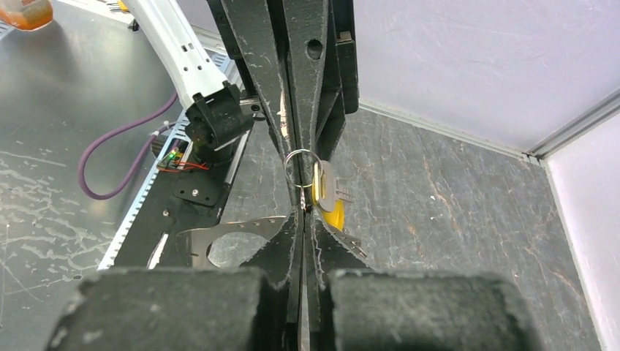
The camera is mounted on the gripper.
1. How far does the arm still need to advance before the fingertips are even with the key near [328, 193]? Tell me briefly.
Roughly 1.3 cm ahead of the tips.
2. How far does the key near [328, 193] sit to either side of the jaws? Tell me briefly.
Roughly 1.2 cm to the right for the key near [328, 193].
